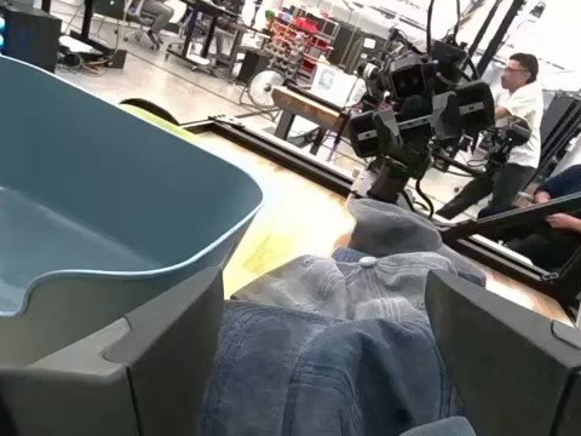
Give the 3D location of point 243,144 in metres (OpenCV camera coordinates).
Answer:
(-0.096, -0.151, 0.813)

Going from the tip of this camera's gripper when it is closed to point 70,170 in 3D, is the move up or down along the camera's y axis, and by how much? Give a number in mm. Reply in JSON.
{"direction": "up", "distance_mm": 62}

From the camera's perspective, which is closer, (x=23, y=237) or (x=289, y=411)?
(x=289, y=411)

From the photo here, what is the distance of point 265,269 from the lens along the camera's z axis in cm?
43.3

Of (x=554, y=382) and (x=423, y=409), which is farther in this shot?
(x=423, y=409)

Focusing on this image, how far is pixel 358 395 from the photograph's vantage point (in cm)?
20.6

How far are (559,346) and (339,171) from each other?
2.572ft

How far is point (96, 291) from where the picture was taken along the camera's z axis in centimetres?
16.3

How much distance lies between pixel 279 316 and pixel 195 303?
0.532 ft

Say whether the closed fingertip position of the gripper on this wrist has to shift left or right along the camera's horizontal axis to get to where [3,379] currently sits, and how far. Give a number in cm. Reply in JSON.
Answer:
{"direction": "left", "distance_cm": 3.8}

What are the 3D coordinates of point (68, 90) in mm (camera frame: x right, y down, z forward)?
(-177, -102, 313)

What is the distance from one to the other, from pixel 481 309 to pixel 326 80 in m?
2.327

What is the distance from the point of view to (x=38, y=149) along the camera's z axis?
1.113ft

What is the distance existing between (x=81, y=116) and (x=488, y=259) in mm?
703

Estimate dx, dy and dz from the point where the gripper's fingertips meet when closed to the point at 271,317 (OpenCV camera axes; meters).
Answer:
(-0.023, 0.040, 0.126)

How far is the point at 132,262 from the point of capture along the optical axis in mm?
348

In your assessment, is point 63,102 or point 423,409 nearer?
point 423,409

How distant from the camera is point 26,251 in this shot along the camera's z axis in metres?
0.313

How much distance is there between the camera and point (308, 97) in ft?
6.480

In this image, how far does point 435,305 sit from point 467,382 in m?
0.021

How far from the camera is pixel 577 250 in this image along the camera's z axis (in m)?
0.696

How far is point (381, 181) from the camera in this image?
2.410 feet

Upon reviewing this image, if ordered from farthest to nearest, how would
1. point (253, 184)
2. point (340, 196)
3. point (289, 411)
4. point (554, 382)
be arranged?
point (340, 196)
point (253, 184)
point (289, 411)
point (554, 382)

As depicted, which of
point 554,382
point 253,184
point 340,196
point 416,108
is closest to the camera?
point 554,382

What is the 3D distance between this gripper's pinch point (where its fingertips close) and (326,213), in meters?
0.542

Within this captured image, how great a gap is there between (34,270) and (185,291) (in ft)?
0.901

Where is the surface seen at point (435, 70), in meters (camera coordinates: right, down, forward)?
(0.201, -0.204, 0.540)
